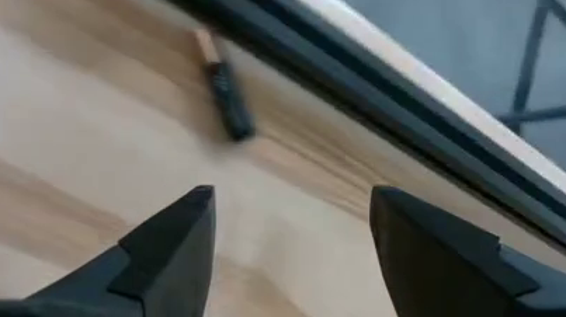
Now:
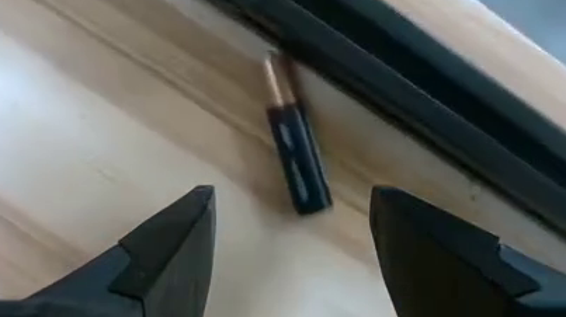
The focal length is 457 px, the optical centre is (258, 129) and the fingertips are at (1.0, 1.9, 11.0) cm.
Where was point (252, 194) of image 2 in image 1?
[195, 133]
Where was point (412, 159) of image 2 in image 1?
[313, 104]
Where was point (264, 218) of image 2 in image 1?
[204, 149]
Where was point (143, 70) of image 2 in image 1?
[101, 42]
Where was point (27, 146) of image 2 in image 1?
[7, 108]
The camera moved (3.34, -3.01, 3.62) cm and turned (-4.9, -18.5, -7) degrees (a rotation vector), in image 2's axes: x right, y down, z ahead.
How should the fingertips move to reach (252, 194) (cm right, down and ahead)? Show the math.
Match in image 1: (195, 133)
Lens distortion: small
With the camera's turn undone = (195, 133) rotated by (4.9, 18.5, 7) degrees = (346, 95)
Disparity in y = 95 - 194 = -99 px
Pixels from centre = 95 - 129 = -34 px
Depth = (focal length * move down - pixels from centre * move ahead) / disparity = (457 * (-3.01) - (-34) * 3.62) / (-99) = (-1375.57 - (-123.08)) / (-99) = -1252.49 / (-99) = 12.7 cm
Right of the camera = (x - centre x) * depth / focal length = (252 - 258) * 12.7 / 457 = -0.2 cm
Down from the camera = (y - centre y) * depth / focal length = (194 - 129) * 12.7 / 457 = 1.8 cm
From the fingertips = (right, down, depth) - fingertips = (-0.2, 1.8, 12.7) - (1.0, 1.9, 11.0) = (-1.2, -0.1, 1.7) cm
Is that point where the fingertips would close? no
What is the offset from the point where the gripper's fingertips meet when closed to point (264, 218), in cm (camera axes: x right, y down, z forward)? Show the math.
Match in image 1: (204, 149)
Lens distortion: small
With the camera's turn undone = (204, 149) rotated by (4.9, 18.5, 7) degrees = (353, 112)
Disparity in y = 112 - 218 = -106 px
Pixels from centre = 112 - 129 = -17 px
Depth = (focal length * move down - pixels from centre * move ahead) / disparity = (457 * (-3.01) - (-17) * 3.62) / (-106) = (-1375.57 - (-61.54)) / (-106) = -1314.03 / (-106) = 12.4 cm
Right of the camera = (x - centre x) * depth / focal length = (264 - 258) * 12.4 / 457 = 0.2 cm
Down from the camera = (y - centre y) * depth / focal length = (218 - 129) * 12.4 / 457 = 2.4 cm
From the fingertips = (right, down, depth) - fingertips = (0.2, 2.4, 12.4) - (1.0, 1.9, 11.0) = (-0.8, 0.5, 1.4) cm
Is that point where the fingertips would close? maybe
